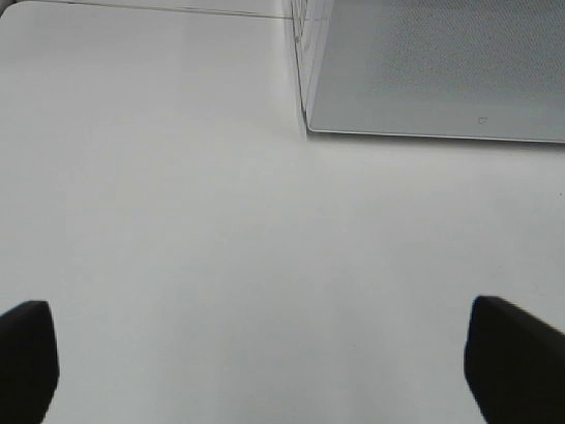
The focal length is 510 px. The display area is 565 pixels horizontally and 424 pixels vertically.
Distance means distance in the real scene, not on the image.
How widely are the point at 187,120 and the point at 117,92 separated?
0.087m

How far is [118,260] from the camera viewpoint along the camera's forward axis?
401 mm

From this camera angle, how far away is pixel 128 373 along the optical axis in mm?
342

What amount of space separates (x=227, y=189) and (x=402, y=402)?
0.227 m

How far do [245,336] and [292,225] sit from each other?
0.368 feet

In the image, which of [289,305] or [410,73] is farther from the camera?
[410,73]

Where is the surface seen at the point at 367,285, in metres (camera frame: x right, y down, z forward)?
(0.067, 0.059, 0.409)

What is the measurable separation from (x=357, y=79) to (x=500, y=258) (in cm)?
19.7

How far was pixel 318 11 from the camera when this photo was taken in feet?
1.462

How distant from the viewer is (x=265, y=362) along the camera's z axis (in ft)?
1.173

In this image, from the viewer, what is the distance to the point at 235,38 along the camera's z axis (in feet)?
2.044

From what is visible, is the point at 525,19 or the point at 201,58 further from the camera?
the point at 201,58

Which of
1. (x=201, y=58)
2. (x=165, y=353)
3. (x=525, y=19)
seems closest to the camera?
(x=165, y=353)

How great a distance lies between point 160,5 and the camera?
0.660 metres

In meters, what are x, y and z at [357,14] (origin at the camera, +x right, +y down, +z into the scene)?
(0.060, -0.159, 0.412)

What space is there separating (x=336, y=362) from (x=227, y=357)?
0.077m

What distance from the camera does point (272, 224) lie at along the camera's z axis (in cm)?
44.1

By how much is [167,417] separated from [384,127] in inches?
13.20

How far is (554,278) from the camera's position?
1.424 feet

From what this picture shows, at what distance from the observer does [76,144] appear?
1.580 ft

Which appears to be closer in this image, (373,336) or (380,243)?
(373,336)

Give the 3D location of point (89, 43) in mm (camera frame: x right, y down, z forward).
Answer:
(-226, -197, 590)

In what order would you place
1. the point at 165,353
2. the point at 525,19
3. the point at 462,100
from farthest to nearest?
the point at 462,100, the point at 525,19, the point at 165,353
